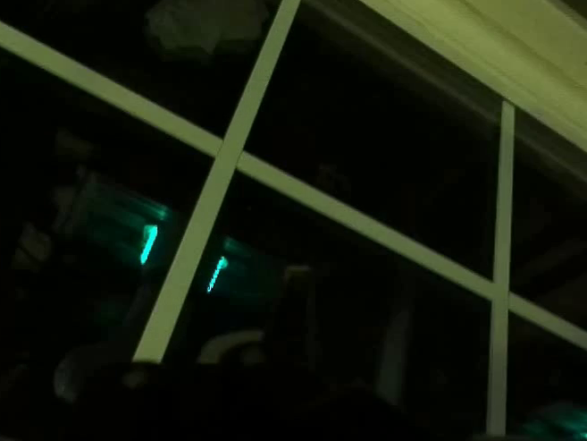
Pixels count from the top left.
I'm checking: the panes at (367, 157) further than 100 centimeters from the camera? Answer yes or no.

No

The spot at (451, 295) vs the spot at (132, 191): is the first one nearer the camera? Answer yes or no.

No

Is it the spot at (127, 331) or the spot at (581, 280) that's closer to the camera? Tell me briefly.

The spot at (127, 331) sits closer.

